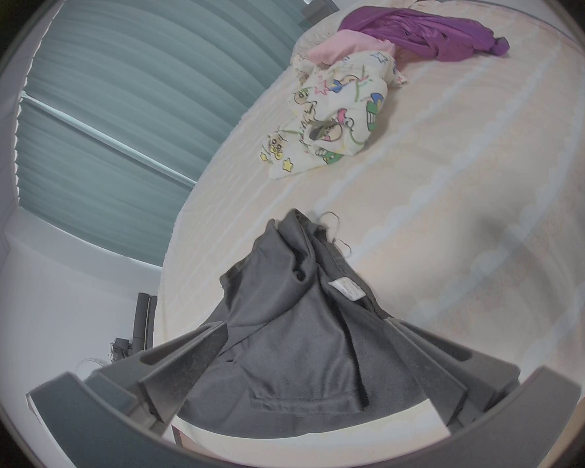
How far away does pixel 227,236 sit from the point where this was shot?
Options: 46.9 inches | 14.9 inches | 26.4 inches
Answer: 14.9 inches
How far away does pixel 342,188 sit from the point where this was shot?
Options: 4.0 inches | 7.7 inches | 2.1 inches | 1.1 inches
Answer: 7.7 inches
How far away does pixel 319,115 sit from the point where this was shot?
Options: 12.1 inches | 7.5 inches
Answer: 7.5 inches
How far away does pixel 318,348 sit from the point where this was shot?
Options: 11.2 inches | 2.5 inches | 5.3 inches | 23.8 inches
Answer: 5.3 inches
